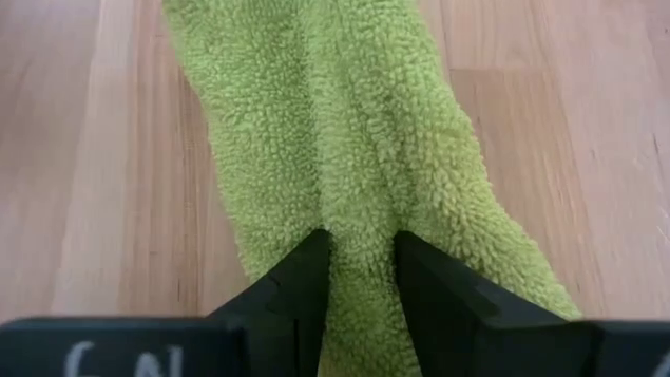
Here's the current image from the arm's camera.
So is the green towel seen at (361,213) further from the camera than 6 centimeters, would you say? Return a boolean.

true

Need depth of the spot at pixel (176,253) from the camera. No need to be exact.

It's roughly 11 centimeters from the lens.

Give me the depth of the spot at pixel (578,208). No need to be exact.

Approximately 13 centimeters.

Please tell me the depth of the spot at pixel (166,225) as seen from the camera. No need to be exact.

About 12 centimeters.

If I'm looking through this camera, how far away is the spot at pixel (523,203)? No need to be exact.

13 centimeters or so.

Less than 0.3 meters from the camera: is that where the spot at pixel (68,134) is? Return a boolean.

true

